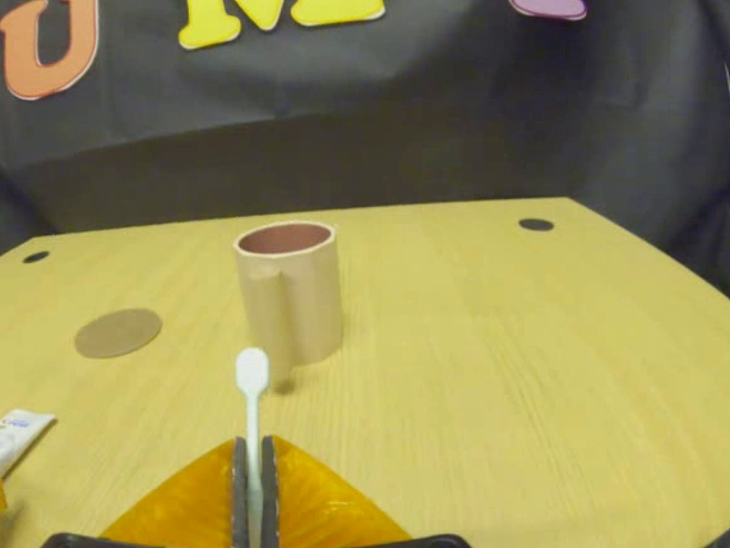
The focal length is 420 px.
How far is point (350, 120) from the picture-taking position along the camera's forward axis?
24.34 inches

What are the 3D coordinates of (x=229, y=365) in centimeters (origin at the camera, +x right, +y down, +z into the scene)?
(-10.6, 8.5, 30.8)

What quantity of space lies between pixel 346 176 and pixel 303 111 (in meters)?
0.143

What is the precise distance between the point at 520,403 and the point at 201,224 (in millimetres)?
620

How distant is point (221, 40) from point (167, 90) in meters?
0.137

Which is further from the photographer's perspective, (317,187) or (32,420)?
(317,187)

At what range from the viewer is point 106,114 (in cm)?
57.6

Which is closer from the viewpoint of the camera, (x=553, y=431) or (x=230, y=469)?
(x=230, y=469)

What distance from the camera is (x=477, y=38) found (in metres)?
0.542

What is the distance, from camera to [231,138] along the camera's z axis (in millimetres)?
618

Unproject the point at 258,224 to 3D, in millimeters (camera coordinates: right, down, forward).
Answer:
(-177, -95, 665)

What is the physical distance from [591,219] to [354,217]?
408 millimetres

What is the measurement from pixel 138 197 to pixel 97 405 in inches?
21.32

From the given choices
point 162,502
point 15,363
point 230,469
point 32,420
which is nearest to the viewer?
point 162,502

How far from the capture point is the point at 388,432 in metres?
0.242

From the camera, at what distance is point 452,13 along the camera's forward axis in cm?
52.1

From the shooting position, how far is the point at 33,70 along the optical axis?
51.9cm

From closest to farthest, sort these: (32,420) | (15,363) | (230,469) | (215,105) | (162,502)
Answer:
1. (162,502)
2. (230,469)
3. (32,420)
4. (15,363)
5. (215,105)

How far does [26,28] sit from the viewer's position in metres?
0.474

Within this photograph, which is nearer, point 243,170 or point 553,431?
point 553,431

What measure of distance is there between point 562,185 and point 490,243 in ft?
0.938

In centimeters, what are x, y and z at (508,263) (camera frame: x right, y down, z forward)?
(17.5, -1.3, 47.3)

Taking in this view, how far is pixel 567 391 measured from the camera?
26.2 centimetres
